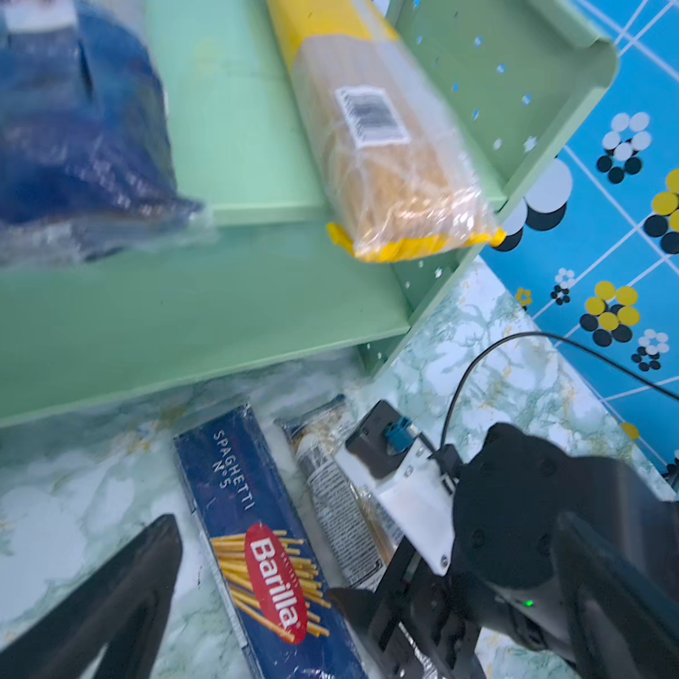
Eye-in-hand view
Q1. Out of the yellow-topped package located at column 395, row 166 and the dark blue Barilla pack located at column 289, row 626, which is closer to the end effector?
A1. yellow-topped package

